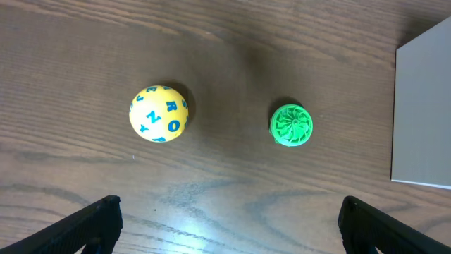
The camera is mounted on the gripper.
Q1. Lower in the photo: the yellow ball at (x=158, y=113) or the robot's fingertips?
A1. The robot's fingertips are lower in the photo.

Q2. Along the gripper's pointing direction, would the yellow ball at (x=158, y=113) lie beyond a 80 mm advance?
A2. Yes.

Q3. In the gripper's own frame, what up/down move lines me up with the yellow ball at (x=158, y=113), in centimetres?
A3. You'd move 2.0 cm down.

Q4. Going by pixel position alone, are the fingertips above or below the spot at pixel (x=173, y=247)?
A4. In the image, the fingertips are above the spot at pixel (x=173, y=247).

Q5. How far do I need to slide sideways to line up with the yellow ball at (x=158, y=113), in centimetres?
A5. 7.0 cm left, approximately.

